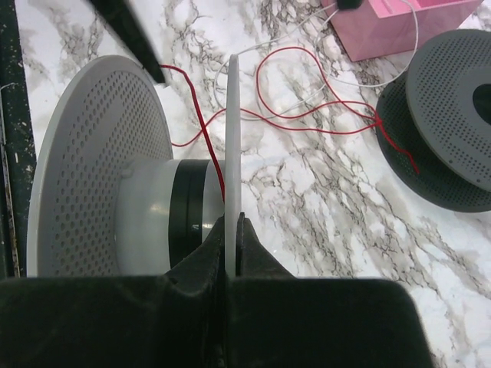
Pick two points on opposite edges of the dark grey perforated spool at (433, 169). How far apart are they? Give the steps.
Actual size ≈ 16.5 cm
Opposite edges: (381, 95), (462, 210)
Size in pixels = √((462 - 381)² + (210 - 95)²) = 141 px
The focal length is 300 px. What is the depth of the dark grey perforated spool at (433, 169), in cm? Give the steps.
Depth = focal length × actual size / size in pixels = 300 × 16.5 / 141 = 35.1 cm
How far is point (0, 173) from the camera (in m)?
0.30
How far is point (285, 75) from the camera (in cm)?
37.1
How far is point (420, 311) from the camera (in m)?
0.30
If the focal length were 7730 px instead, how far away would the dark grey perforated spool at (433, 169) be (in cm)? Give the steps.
Depth = focal length × actual size / size in pixels = 7730 × 16.5 / 141 = 904.6 cm
